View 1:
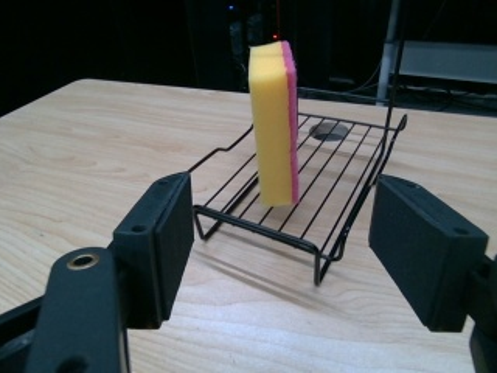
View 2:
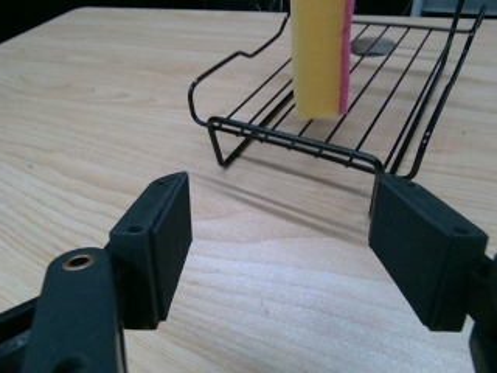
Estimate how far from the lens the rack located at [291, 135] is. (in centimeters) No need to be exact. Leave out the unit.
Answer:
18
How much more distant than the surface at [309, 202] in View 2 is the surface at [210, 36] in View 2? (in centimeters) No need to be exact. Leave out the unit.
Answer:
22
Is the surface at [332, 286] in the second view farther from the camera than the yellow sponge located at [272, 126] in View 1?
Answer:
No.
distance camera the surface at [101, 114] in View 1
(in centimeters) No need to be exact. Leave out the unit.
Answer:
55
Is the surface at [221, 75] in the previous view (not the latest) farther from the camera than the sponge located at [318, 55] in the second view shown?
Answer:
Yes.
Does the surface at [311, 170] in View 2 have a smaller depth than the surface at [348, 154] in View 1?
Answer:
Yes.
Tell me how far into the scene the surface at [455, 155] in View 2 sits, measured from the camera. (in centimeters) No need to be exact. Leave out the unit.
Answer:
22
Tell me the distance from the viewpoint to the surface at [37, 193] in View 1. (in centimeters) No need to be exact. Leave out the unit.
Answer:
39
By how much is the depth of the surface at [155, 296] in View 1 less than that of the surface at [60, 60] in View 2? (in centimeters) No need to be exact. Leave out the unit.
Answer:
38
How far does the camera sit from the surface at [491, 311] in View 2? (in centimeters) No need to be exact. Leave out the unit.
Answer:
6
